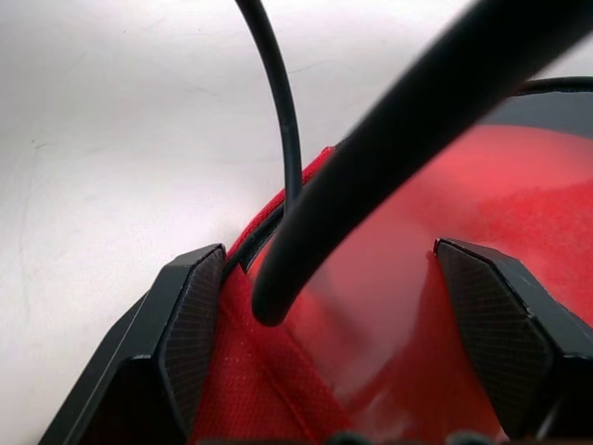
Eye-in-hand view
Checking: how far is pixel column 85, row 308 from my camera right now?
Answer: 105 millimeters
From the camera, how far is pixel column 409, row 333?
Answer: 94 millimeters
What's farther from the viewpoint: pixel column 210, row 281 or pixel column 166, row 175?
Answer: Pixel column 166, row 175
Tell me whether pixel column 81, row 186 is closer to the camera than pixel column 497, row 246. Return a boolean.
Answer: False
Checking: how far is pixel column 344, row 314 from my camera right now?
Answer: 95 millimeters
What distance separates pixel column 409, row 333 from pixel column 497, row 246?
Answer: 38 millimeters
